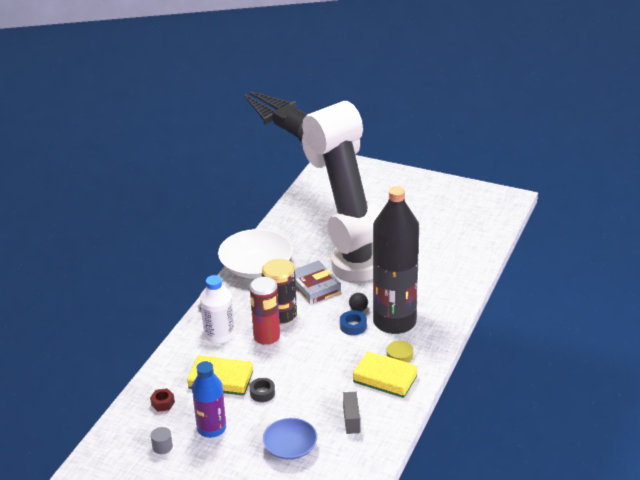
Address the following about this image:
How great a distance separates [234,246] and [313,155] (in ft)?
0.88

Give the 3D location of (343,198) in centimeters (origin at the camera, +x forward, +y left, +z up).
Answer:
(231.8, -4.8, 8.4)

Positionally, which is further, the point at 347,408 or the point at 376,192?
the point at 376,192

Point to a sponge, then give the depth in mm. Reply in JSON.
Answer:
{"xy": [227, 372], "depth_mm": 2136}

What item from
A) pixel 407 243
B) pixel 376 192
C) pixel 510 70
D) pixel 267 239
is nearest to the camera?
pixel 407 243

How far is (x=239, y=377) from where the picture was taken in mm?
2124

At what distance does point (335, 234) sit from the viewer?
2.36 m

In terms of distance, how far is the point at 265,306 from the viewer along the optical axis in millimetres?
2172

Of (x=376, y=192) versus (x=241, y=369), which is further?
(x=376, y=192)

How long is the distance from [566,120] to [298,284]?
7.393 ft

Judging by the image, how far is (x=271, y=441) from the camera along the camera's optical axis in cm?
201.2

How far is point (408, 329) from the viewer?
2.25 metres

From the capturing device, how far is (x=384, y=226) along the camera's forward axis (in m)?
2.12

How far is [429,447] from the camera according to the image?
9.736 ft

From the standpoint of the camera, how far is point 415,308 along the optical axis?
224.4 cm

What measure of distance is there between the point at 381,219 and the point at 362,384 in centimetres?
31.1

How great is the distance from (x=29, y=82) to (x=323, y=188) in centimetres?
238.2

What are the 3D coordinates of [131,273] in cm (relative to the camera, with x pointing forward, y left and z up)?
(360.7, 59.7, -10.6)
